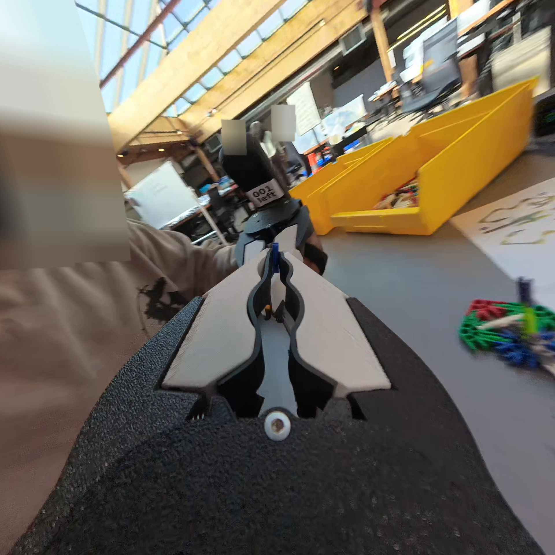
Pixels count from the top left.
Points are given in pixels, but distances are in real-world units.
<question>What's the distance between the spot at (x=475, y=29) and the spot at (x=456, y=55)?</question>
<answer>Around 23.5 cm.</answer>
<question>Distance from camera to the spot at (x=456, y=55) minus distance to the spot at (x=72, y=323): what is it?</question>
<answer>Around 219.9 cm.</answer>
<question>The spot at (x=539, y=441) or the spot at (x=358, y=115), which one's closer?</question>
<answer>The spot at (x=539, y=441).</answer>
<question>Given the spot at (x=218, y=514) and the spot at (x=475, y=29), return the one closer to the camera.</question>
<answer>The spot at (x=218, y=514).</answer>
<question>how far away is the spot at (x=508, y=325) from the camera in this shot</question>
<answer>Around 19.0 cm.</answer>
